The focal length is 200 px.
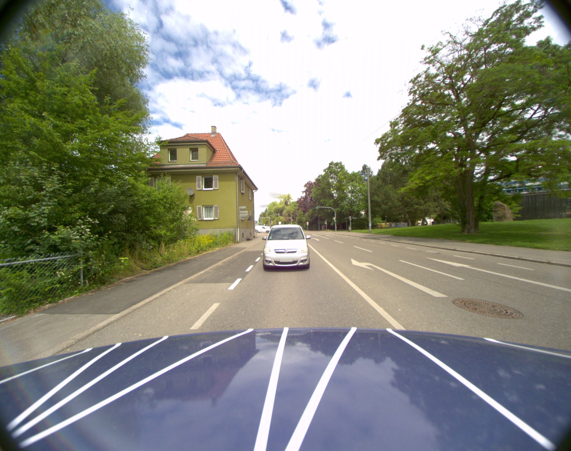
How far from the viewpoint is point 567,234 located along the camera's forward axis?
1408cm

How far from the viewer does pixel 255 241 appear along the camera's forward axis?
858 inches

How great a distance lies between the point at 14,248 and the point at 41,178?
1560 mm

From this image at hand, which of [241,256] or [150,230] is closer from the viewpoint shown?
[150,230]

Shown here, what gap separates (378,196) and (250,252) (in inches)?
1593

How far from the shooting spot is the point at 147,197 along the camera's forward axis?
8.13 m

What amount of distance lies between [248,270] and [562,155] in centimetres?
1599

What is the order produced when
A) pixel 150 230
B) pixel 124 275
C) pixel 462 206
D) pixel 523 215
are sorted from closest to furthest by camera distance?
1. pixel 124 275
2. pixel 150 230
3. pixel 462 206
4. pixel 523 215

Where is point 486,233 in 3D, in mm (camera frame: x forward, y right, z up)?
(18012, 17987, -484)

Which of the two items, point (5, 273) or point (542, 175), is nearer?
point (5, 273)

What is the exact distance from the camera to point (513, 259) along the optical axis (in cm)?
825

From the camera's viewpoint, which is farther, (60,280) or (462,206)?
(462,206)

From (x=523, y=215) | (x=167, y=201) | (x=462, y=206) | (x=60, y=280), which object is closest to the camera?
(x=60, y=280)

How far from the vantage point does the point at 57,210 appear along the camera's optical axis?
4.39 meters

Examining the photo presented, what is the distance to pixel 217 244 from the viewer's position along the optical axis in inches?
555

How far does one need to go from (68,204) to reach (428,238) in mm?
22358

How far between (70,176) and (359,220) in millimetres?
55802

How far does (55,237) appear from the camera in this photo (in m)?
4.61

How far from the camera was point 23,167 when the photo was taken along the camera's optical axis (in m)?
4.16

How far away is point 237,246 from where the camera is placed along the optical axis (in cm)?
1611

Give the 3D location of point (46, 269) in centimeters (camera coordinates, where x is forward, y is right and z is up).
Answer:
(461, -552, -97)

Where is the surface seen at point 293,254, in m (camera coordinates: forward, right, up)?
(7.07, 0.23, -0.93)

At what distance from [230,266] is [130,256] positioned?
3.69 m
